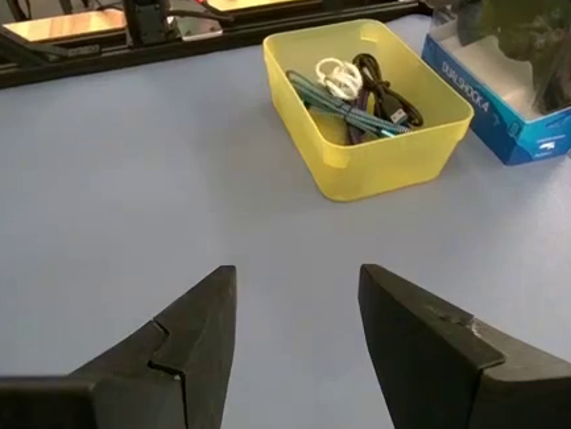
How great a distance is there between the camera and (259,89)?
0.466 m

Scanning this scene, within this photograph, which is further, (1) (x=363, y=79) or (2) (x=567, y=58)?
(1) (x=363, y=79)

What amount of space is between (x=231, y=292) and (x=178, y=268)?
23.7 cm

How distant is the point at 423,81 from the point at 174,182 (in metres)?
0.238

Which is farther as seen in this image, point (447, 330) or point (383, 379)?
point (383, 379)

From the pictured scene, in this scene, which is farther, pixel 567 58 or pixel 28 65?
pixel 28 65

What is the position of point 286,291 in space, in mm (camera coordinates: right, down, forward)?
(1, 54, 303)

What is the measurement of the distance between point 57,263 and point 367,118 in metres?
0.288

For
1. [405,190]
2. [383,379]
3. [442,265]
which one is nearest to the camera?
[383,379]

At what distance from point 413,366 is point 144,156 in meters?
0.364

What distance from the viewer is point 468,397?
0.208 ft

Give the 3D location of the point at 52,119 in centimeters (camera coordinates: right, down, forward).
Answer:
(-24.6, -10.0, 43.7)

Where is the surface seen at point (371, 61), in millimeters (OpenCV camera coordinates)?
(86, -154, 433)

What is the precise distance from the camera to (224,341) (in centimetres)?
8.5

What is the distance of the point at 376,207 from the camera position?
0.352 meters

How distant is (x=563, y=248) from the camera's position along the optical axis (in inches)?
12.74

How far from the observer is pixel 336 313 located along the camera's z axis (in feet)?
0.956

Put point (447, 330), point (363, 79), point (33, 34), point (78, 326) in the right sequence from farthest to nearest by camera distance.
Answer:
point (33, 34) → point (363, 79) → point (78, 326) → point (447, 330)

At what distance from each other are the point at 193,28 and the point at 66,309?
37.6cm

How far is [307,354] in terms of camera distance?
27.3cm

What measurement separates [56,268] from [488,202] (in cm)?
34.5

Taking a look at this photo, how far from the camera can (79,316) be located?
0.290 meters

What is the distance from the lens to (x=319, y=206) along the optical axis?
35.4cm
